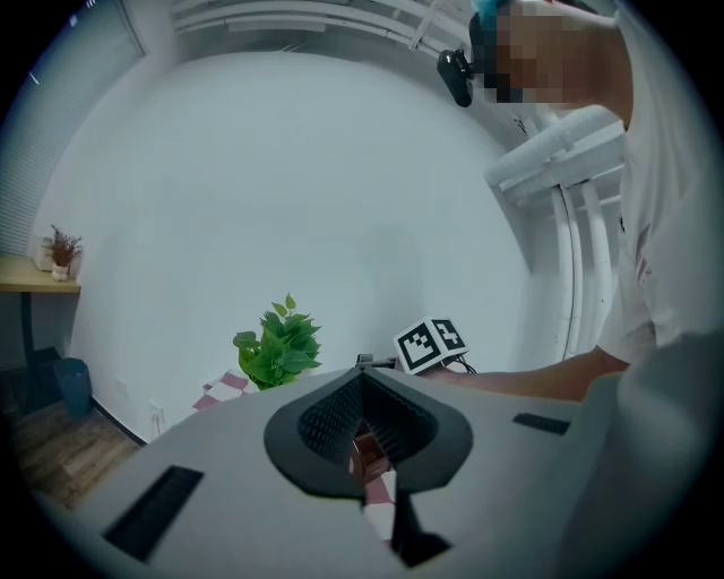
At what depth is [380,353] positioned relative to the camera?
61.0cm

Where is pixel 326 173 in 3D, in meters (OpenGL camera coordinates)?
(-0.129, 0.434, -0.576)

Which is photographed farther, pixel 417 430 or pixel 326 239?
pixel 326 239

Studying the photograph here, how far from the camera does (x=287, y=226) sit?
0.541m

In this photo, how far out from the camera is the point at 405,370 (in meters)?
0.222

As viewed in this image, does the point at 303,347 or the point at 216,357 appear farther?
the point at 216,357

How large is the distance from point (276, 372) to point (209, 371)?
1.172 ft

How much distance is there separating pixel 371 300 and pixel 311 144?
675 millimetres

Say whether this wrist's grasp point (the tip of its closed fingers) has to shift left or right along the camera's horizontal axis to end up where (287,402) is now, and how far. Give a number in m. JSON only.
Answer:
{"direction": "left", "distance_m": 0.041}

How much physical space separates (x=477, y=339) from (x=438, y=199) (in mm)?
700

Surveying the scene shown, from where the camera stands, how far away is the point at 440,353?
0.202 m

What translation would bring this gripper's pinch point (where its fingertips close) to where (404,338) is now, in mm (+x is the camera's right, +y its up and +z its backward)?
(57, -23, -134)

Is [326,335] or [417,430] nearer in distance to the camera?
[417,430]

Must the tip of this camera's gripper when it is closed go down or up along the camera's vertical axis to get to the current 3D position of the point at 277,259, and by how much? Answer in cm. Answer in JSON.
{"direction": "up", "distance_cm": 14.5}

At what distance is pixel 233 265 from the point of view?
1.618ft

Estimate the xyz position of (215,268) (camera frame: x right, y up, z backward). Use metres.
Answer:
(-0.490, 0.063, -0.476)

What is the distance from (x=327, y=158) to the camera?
57.8 centimetres

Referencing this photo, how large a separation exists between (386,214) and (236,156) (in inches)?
25.53

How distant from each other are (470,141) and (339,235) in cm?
112.6

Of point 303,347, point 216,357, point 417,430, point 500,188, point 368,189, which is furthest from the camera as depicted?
point 500,188

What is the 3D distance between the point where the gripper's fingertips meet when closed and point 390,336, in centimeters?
53.7

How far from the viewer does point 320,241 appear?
1.860 feet

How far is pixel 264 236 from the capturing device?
20.50 inches

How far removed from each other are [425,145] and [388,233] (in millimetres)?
580

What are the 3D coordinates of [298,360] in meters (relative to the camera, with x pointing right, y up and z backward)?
(-0.145, -0.171, -0.369)

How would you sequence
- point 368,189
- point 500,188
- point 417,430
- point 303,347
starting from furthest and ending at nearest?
point 500,188
point 368,189
point 303,347
point 417,430

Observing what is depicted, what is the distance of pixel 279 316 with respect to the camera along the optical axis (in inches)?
18.30
